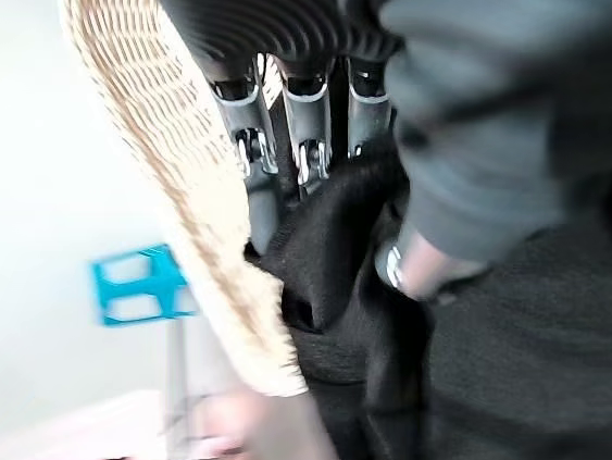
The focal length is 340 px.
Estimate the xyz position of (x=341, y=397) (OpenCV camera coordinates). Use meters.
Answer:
(0.016, 0.073, 0.142)

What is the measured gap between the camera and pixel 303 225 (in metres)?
0.122

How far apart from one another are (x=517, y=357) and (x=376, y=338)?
2.01 inches

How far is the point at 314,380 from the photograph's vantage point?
0.145 metres

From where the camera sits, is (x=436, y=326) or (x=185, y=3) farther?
(x=436, y=326)

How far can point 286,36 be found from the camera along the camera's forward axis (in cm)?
8.3

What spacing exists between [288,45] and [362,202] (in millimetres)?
49

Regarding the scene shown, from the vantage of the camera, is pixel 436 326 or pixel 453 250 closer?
pixel 453 250

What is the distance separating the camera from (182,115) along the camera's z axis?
0.302 metres

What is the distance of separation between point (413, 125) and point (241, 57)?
0.177 feet

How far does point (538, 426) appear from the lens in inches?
4.47

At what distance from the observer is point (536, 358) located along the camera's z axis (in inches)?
4.46

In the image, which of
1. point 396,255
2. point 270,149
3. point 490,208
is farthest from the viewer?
point 270,149

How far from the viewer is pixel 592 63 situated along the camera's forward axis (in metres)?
0.044

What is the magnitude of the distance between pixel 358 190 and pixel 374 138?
2.6 centimetres

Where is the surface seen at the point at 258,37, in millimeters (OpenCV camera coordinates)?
(-11, -45, 85)

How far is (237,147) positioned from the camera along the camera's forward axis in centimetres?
12.7

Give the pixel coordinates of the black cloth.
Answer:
[508, 361]
